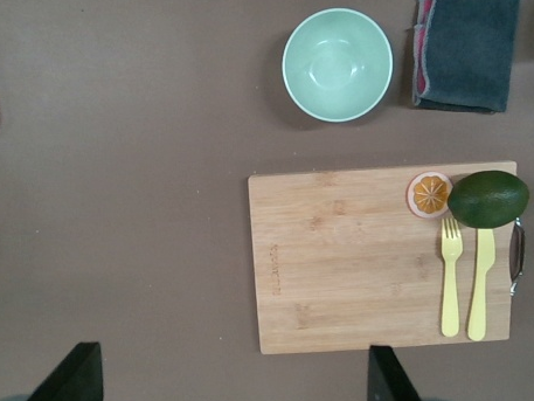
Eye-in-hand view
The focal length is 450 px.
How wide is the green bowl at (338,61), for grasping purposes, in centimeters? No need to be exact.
12 cm
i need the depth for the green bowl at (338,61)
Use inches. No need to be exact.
21 in
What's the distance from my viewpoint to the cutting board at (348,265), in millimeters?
574 mm
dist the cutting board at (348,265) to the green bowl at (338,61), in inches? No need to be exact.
10 in
